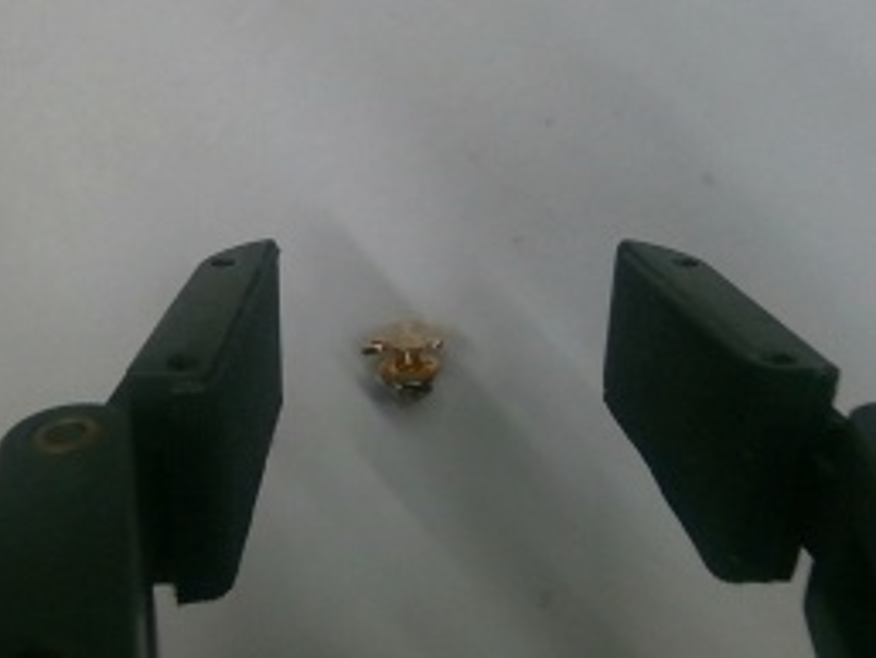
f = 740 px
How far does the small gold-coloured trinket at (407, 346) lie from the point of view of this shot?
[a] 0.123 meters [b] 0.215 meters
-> a
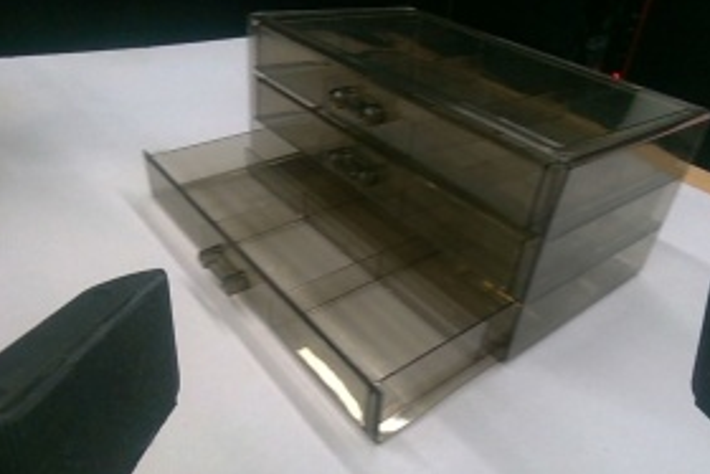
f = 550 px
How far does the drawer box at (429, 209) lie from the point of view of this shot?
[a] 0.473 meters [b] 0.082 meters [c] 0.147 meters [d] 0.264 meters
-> d
